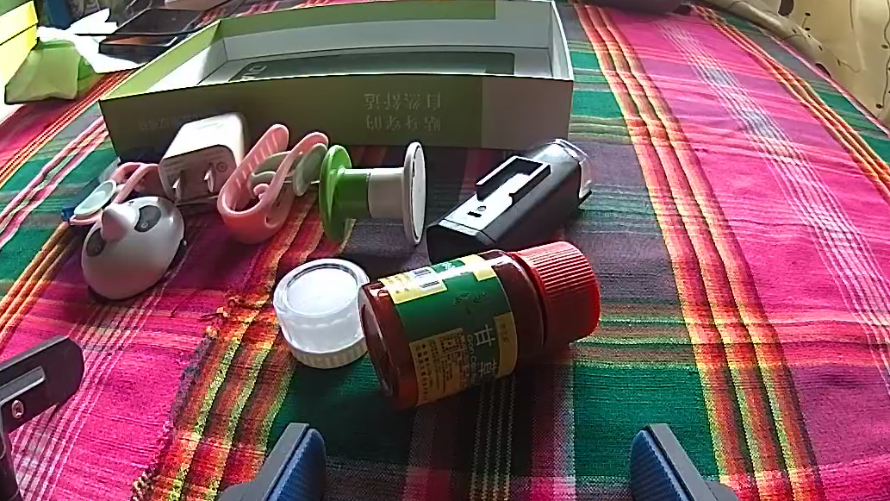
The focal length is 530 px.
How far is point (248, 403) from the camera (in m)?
0.133
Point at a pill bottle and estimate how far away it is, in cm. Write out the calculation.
Position in the image: (445, 328)
Edge pixels: (466, 256), (499, 377)
Size in the image = sqrt((499 - 466)**2 + (377 - 256)**2) = 125 px
Physical size ~ 3.0 cm
Depth = focal length * physical size / size in the image = 530 * 3.0 / 125 = 12.7 cm
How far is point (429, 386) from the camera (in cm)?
11.8
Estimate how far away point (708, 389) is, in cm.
13.5
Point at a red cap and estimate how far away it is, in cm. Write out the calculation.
Position in the image: (560, 270)
Edge pixels: (545, 245), (580, 338)
Size in the image = sqrt((580 - 545)**2 + (338 - 245)**2) = 99 px
Physical size ~ 2.5 cm
Depth = focal length * physical size / size in the image = 530 * 2.5 / 99 = 13.4 cm
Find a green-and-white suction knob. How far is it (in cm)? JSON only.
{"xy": [349, 192], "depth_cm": 16.5}
